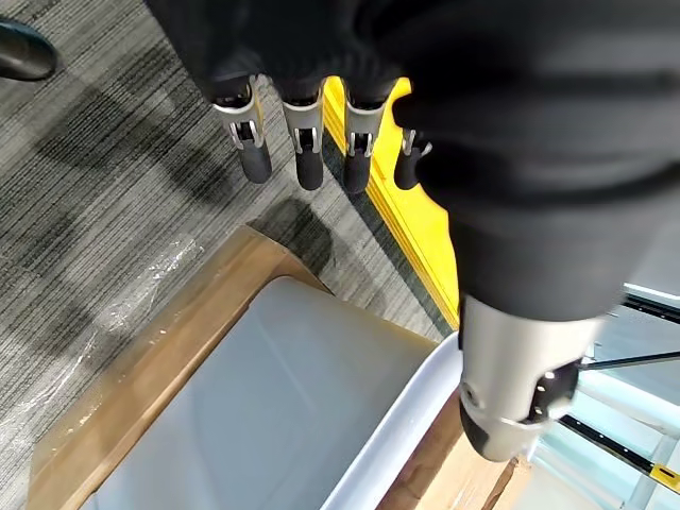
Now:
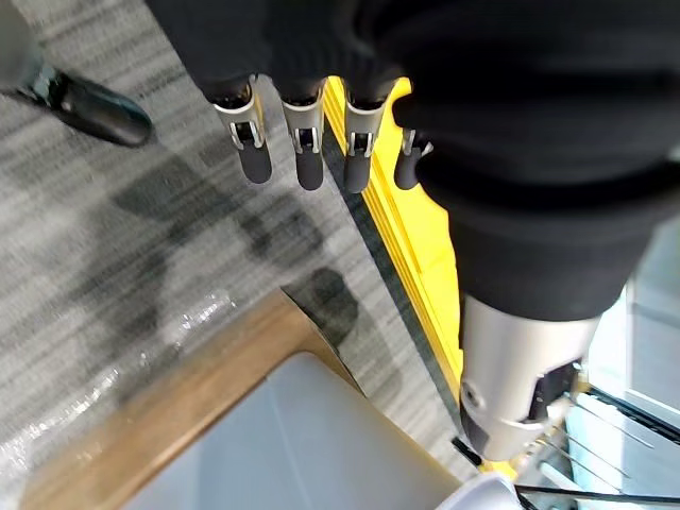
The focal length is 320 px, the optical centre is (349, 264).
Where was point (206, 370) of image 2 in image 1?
[188, 315]
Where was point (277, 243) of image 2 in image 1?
[233, 175]
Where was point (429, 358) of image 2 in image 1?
[409, 276]
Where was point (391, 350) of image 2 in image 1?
[371, 272]
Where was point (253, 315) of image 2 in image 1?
[224, 254]
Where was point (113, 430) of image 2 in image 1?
[106, 388]
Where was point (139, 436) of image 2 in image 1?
[134, 386]
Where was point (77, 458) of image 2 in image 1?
[76, 420]
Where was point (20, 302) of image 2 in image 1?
out of view
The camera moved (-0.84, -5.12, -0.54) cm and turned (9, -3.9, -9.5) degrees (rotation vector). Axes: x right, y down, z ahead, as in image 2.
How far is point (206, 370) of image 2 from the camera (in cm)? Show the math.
Match in image 1: (188, 315)
Lens distortion: small
Without the rotation = (188, 315) rotated by (-9, 3.9, 9.5) degrees = (200, 340)
Disparity in y = 340 - 370 = -30 px
Pixels from centre = 340 - 264 = 76 px
Depth = (focal length * move down - pixels from centre * move ahead) / disparity = (320 * (-5.12) - 76 * (-0.54)) / (-30) = (-1638.4 - (-41.04)) / (-30) = -1597.36 / (-30) = 53.2 cm
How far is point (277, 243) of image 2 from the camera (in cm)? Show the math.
Match in image 1: (233, 175)
Lens distortion: small
Without the rotation = (233, 175) rotated by (-9, 3.9, 9.5) degrees = (272, 213)
Disparity in y = 213 - 243 = -30 px
Pixels from centre = 213 - 264 = -51 px
Depth = (focal length * move down - pixels from centre * move ahead) / disparity = (320 * (-5.12) - (-51) * (-0.54)) / (-30) = (-1638.4 - 27.54) / (-30) = -1665.94 / (-30) = 55.5 cm
